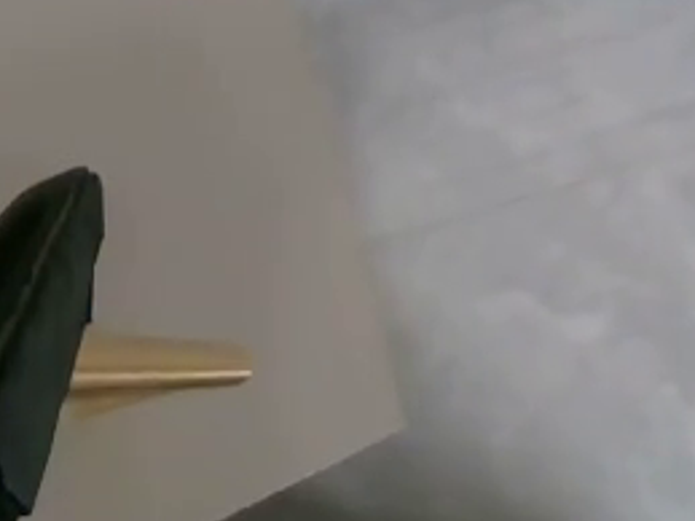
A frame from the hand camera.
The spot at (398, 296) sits 31.8 in from the camera.
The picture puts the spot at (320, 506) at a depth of 31.3 in.
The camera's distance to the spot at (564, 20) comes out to 31.6 in.
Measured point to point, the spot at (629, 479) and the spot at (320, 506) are 10.6 in apart.
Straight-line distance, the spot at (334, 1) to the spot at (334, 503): 18.7 in.
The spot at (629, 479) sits 29.2 in from the camera.
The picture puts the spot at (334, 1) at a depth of 33.6 in.
